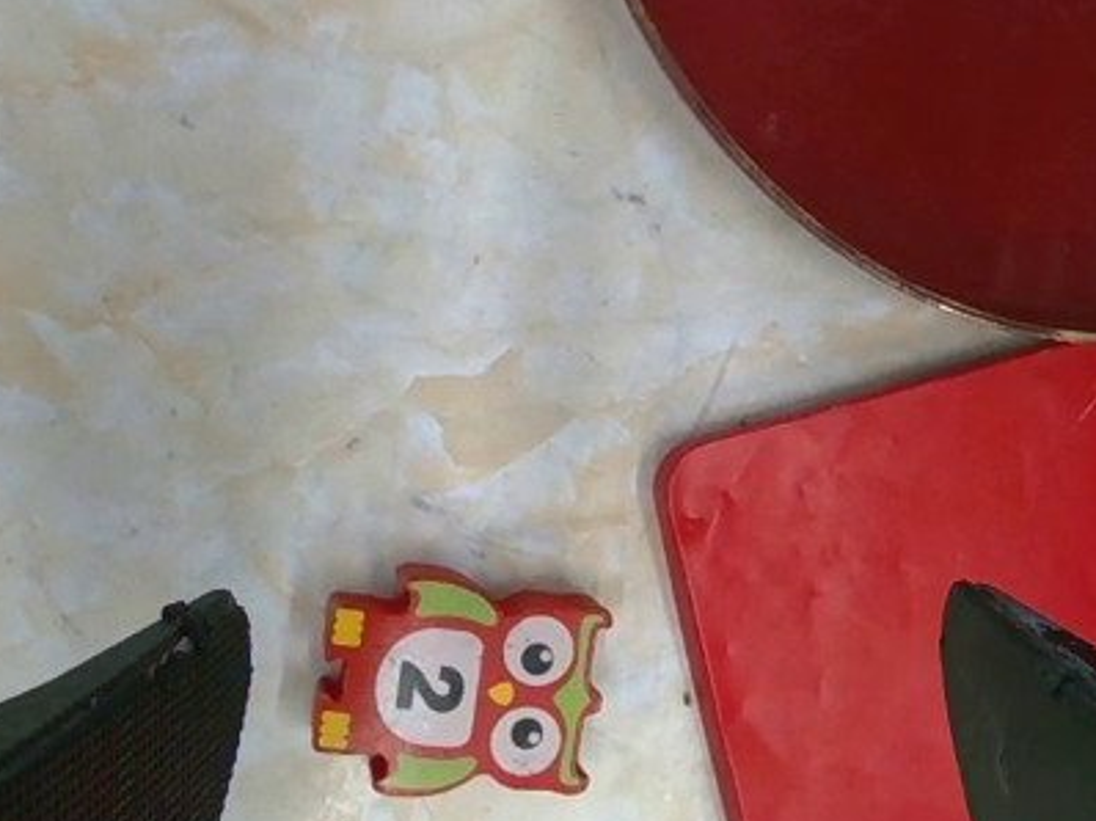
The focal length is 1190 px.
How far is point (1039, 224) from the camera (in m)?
0.33
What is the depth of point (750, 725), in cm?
32.3
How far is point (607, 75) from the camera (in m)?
0.31
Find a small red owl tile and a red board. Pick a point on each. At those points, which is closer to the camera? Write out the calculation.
Small red owl tile: at (458, 698), depth ≈ 29.1 cm
Red board: at (1089, 477), depth ≈ 34.0 cm
Compare the depths: 29.1 < 34.0
Closer to the camera: small red owl tile
